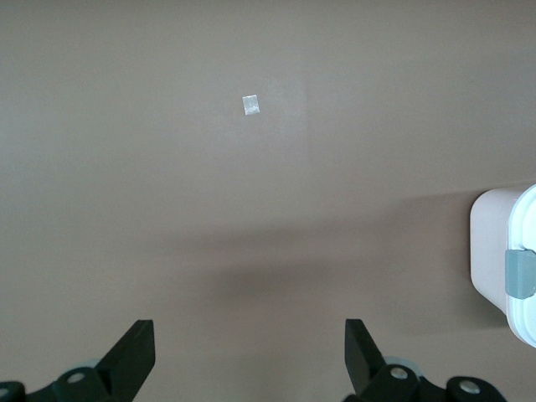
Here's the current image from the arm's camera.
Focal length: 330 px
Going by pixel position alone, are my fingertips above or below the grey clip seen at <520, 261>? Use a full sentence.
In the image, the fingertips are below the grey clip seen at <520, 261>.
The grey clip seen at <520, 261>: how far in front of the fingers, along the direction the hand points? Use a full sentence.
The gripper's remaining advance to be level with the grey clip seen at <520, 261> is 25.9 centimeters.
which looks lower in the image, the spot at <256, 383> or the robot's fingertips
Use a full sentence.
The spot at <256, 383> is lower in the image.
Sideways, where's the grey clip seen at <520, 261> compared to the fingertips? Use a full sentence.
Seen from the wrist camera, the grey clip seen at <520, 261> is offset from the fingertips by 34.0 centimeters right.
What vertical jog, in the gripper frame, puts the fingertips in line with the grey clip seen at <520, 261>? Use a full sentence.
For the arm to point straight at the grey clip seen at <520, 261>, its up/down shift in the tool frame is 3.6 centimeters down.
